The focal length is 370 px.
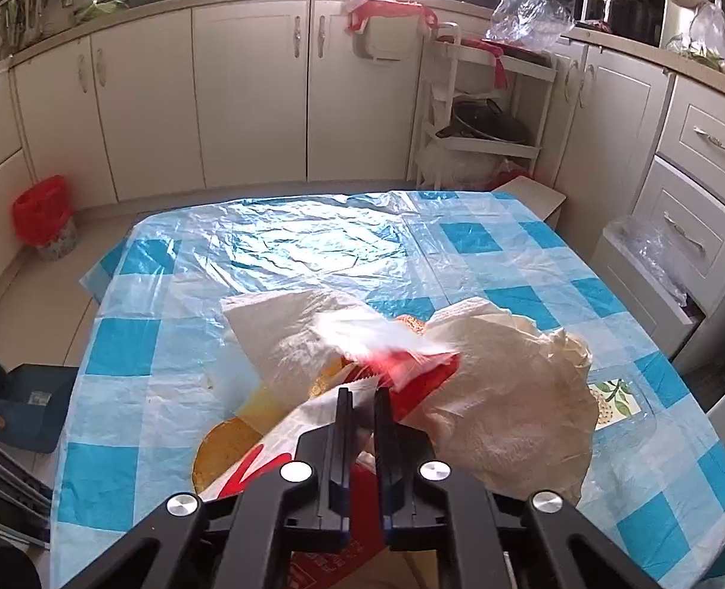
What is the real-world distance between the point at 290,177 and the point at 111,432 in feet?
3.863

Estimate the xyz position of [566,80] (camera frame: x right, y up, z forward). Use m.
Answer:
(0.617, 0.653, 0.850)

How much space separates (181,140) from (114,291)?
3.328 feet

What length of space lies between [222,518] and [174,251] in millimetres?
311

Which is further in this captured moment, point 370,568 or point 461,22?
point 461,22

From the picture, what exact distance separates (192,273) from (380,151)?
1.065 m

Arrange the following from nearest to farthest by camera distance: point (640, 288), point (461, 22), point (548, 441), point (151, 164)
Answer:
point (548, 441), point (640, 288), point (461, 22), point (151, 164)

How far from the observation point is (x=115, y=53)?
78.0 centimetres

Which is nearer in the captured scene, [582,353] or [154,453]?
[582,353]

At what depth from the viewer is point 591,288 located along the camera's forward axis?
0.333 meters

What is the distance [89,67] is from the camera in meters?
0.774

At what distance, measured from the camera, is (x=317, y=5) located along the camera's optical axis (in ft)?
2.798

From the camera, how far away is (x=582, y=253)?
3.049 ft

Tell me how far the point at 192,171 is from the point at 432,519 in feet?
4.343

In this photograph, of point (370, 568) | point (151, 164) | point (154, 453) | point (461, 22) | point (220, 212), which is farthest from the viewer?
point (151, 164)

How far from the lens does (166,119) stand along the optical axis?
0.992m

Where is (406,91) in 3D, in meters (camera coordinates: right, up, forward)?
(0.147, 0.675, 1.084)

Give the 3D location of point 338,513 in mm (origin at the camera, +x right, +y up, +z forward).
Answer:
(-5, -47, 68)

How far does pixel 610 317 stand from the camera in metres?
0.300

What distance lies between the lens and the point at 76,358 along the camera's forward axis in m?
0.693

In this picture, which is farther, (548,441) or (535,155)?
(535,155)

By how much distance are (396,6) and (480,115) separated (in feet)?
1.431

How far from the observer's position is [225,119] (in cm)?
104.8
